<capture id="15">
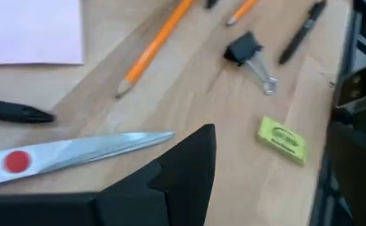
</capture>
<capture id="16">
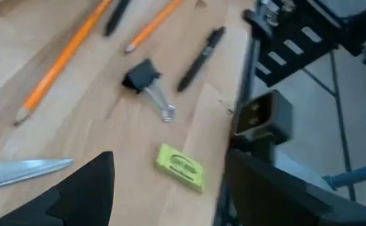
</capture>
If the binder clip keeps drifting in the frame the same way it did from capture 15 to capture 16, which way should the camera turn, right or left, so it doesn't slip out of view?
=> left
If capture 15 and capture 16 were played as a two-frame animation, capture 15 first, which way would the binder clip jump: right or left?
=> left
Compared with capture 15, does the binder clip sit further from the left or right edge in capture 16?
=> right
